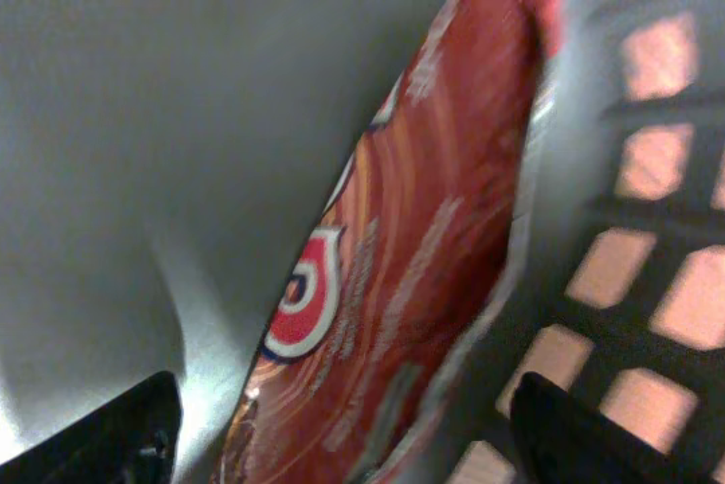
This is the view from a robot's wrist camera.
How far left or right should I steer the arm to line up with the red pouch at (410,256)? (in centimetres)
Right: 1.6 centimetres.

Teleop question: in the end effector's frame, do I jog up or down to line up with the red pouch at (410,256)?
Up.

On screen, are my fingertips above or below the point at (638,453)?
Above.

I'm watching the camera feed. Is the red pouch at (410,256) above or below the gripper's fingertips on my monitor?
Above.

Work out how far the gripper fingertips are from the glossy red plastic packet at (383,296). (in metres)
0.024 metres.

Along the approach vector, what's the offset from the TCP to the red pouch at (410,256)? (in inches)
0.7 inches.

